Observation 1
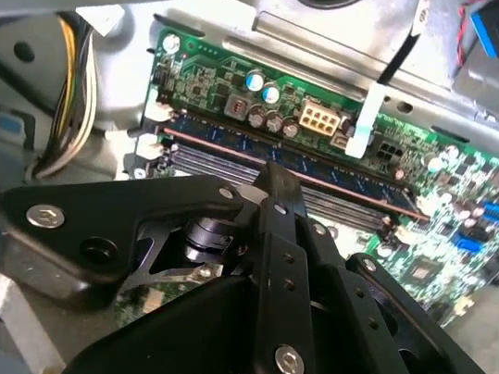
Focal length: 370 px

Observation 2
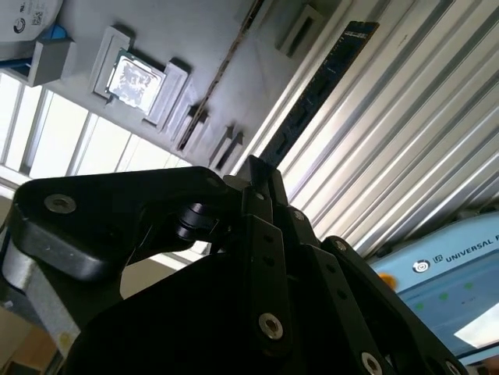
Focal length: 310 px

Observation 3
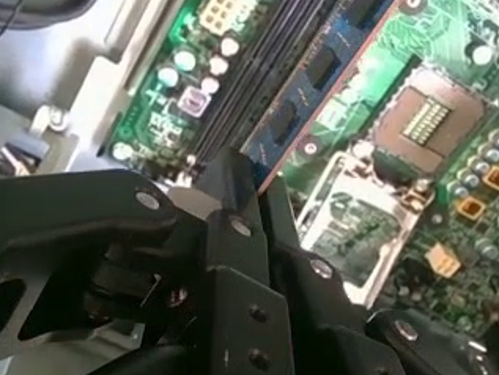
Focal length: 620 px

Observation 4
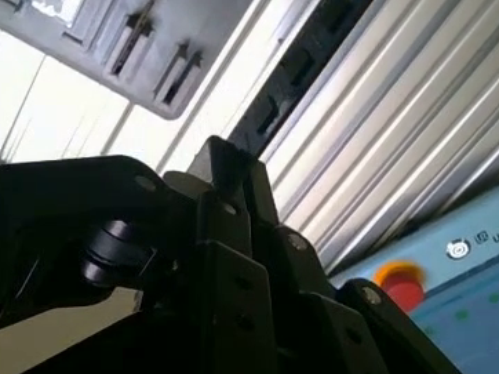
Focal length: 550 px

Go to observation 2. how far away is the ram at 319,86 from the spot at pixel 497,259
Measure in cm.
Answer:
The distance from the spot at pixel 497,259 to the ram at 319,86 is 30.9 cm.
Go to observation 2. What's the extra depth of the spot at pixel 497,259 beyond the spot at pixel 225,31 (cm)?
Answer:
The distance from the camera to the spot at pixel 497,259 exceeds that to the spot at pixel 225,31 by 8.4 cm.
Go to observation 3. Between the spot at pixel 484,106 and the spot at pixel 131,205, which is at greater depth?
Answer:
Of the spot at pixel 484,106 and the spot at pixel 131,205, the more remote from the camera is the spot at pixel 484,106.
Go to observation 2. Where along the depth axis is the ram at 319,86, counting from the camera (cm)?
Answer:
The depth of the ram at 319,86 is 14.2 cm.
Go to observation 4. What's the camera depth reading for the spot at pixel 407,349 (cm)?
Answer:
The spot at pixel 407,349 lies at roughly 10.3 cm from the camera.
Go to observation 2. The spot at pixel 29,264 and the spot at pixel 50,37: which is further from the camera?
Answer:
Of the spot at pixel 29,264 and the spot at pixel 50,37, the one sitting further away is the spot at pixel 50,37.
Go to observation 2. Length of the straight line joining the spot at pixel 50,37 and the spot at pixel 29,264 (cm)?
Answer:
As the crow flies, the spot at pixel 50,37 to the spot at pixel 29,264 is 22.3 cm.
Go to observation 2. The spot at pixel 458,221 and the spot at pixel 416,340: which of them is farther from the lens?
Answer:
Given the spot at pixel 458,221 and the spot at pixel 416,340, the farther one from the lens is the spot at pixel 458,221.
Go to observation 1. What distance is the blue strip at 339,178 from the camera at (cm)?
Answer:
The distance from the camera to the blue strip at 339,178 is 18.0 cm.
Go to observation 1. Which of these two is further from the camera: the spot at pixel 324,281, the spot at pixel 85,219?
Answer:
Comparing the spot at pixel 324,281 with the spot at pixel 85,219, the object at greater depth is the spot at pixel 324,281.
